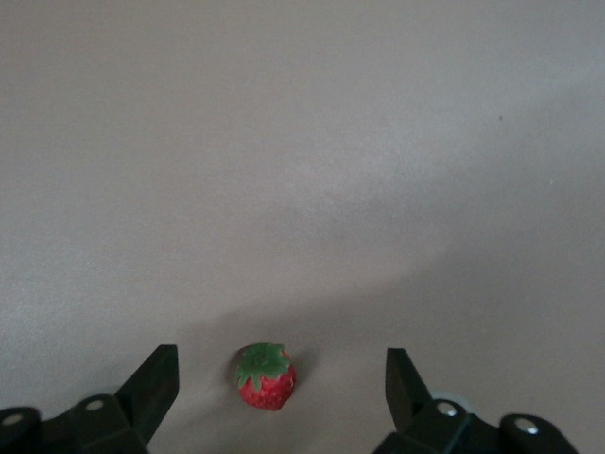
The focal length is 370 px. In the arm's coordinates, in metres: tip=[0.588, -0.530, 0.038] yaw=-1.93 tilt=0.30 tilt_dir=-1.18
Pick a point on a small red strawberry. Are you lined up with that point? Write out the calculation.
Small red strawberry: at (266, 374)
Going straight down, the gripper lands at: (275, 358)
Offset right in the picture ≈ -0.005 m
Offset up in the picture ≈ -0.006 m
Picture right, in the arm's axes = (cos(yaw), sin(yaw)) = (cos(-1.93), sin(-1.93)) = (-0.352, -0.936)
Picture up, in the arm's axes = (-sin(yaw), cos(yaw)) = (0.936, -0.352)
Move = offset right * picture right + offset up * picture up = -0.005 * (-0.352, -0.936) + (-0.006) * (0.936, -0.352) = (-0.004, 0.007) m
Target = tip + move = (0.588, -0.530) + (-0.004, 0.007) = (0.584, -0.523) m
Distance to move = sqrt((-0.004)^2 + 0.007^2) = 0.008 m
Lined up (within 0.02 m)? 0.008 < 0.02, so yes
